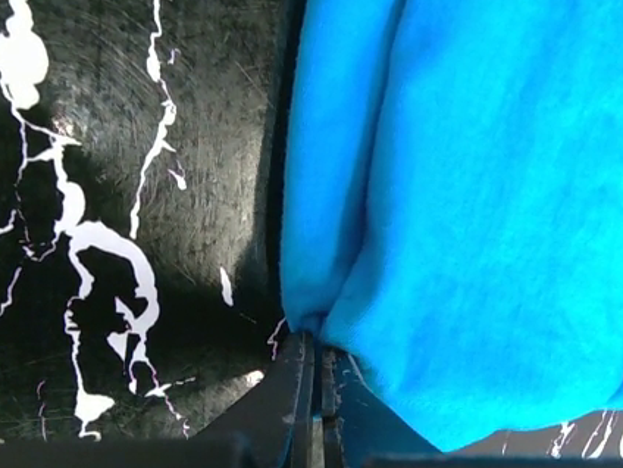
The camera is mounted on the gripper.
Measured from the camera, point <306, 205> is 13.4 centimetres away.
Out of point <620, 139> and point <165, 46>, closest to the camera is point <165, 46>.
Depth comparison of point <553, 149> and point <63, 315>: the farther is point <553, 149>.
